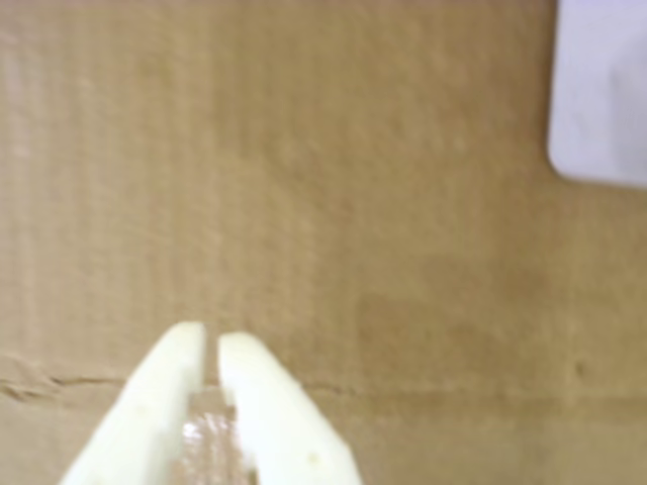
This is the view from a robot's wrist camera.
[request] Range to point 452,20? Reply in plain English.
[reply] It's about 14.7 centimeters away.
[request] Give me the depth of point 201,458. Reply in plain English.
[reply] Its depth is about 16.8 centimeters.
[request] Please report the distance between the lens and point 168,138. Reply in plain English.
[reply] Roughly 15.2 centimeters from the viewpoint.
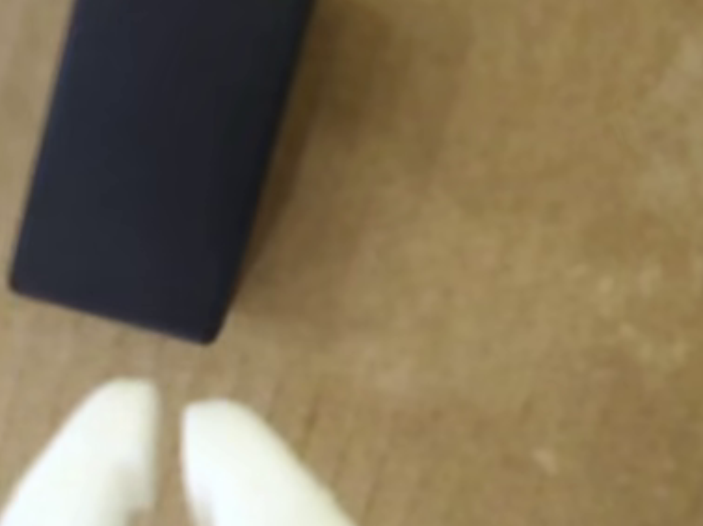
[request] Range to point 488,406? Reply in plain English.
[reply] It's about 15.6 centimeters away.
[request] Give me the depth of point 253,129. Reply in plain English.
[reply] Its depth is about 13.8 centimeters.
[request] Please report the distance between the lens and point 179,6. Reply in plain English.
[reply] Roughly 13.7 centimeters from the viewpoint.
